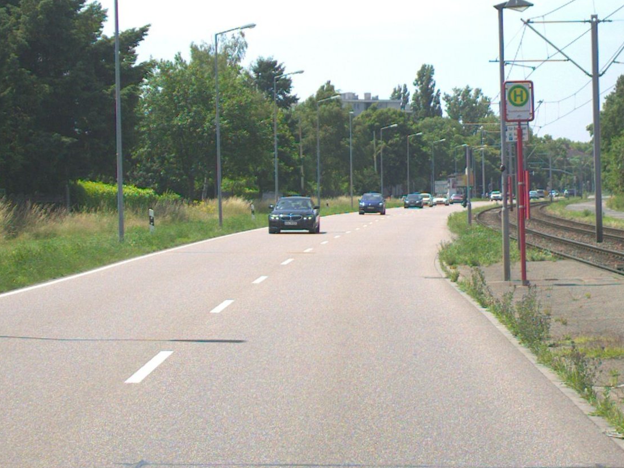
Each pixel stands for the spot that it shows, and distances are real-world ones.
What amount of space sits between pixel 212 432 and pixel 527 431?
208 cm

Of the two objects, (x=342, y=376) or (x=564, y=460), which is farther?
(x=342, y=376)

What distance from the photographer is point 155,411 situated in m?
13.7

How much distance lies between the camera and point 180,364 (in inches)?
683

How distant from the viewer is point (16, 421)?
1304 centimetres

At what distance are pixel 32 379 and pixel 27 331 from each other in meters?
5.40

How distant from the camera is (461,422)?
1338cm

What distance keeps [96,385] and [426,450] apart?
4.35 m

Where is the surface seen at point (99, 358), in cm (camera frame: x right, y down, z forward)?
(-195, 113, 1792)

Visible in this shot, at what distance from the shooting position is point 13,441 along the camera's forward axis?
39.4ft

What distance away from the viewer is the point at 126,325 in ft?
72.9

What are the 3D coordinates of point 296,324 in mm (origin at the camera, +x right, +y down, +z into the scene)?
(-182, 1031, 22451)

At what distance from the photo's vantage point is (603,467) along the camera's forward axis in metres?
11.2

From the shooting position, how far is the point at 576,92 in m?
41.1

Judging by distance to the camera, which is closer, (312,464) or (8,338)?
(312,464)

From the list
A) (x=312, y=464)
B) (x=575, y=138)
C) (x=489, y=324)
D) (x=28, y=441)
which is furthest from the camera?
(x=575, y=138)

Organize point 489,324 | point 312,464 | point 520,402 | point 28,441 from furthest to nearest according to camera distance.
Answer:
point 489,324
point 520,402
point 28,441
point 312,464

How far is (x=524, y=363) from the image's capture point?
58.3 ft

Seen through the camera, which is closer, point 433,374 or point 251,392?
point 251,392

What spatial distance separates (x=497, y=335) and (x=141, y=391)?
270 inches

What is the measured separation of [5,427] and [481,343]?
8.08 meters

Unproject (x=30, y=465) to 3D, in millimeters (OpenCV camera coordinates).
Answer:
(-1590, 1298, 11024)

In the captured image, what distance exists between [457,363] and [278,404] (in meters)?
3.74
